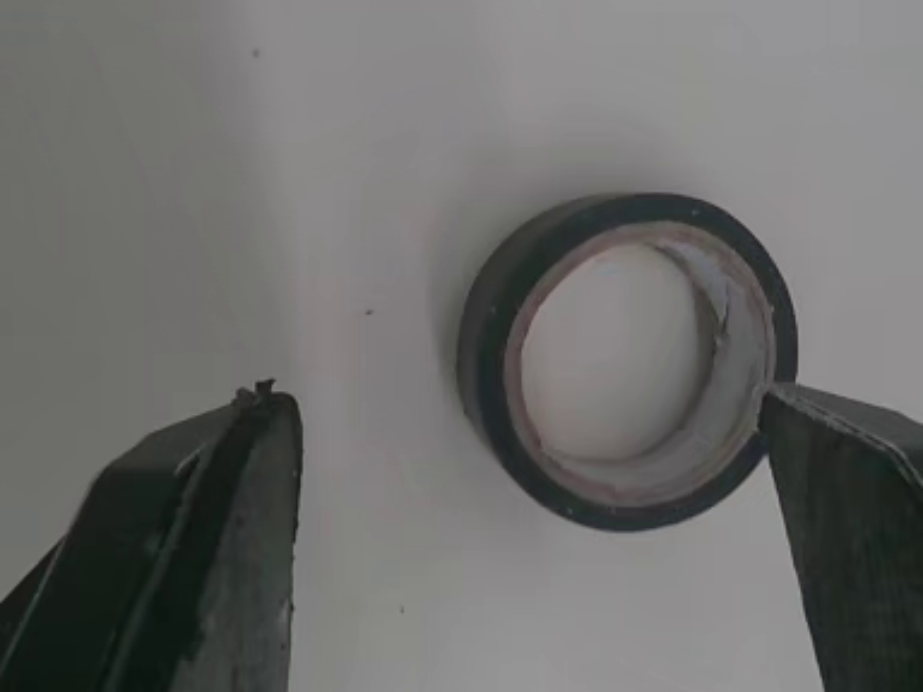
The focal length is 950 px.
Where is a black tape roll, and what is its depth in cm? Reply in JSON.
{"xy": [667, 484], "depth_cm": 14.6}
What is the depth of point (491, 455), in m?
0.15
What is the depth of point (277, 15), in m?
0.14
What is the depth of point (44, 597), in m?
0.06
